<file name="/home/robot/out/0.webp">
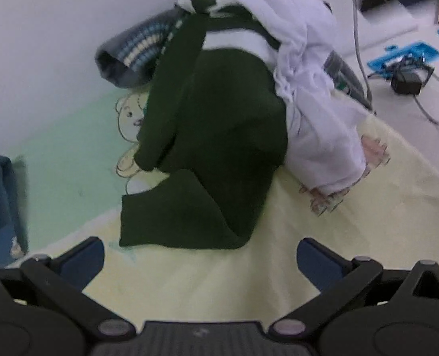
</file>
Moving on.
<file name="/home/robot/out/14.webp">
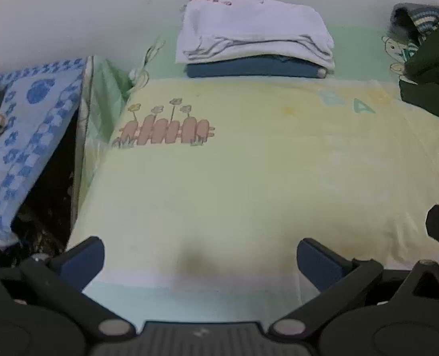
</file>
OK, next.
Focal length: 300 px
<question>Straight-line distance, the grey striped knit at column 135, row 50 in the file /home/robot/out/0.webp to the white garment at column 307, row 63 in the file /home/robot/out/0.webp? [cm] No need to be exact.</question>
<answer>21cm</answer>
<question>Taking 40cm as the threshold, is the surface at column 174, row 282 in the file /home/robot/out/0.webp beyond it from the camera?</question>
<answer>no</answer>
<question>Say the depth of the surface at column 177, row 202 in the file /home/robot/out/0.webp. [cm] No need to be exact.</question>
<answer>30cm</answer>
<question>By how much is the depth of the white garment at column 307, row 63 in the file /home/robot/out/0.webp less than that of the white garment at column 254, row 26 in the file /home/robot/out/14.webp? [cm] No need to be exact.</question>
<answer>9cm</answer>
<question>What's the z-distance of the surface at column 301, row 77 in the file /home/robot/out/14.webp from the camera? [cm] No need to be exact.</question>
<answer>45cm</answer>
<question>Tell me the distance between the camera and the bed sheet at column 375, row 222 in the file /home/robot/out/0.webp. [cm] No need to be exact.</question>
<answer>27cm</answer>
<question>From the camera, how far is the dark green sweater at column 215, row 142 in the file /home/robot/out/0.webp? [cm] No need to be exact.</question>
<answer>28cm</answer>
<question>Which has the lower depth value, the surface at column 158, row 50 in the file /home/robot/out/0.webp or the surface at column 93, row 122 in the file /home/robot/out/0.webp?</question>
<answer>the surface at column 158, row 50 in the file /home/robot/out/0.webp</answer>
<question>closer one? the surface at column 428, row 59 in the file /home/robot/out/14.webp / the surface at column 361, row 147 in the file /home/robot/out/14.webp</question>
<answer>the surface at column 361, row 147 in the file /home/robot/out/14.webp</answer>
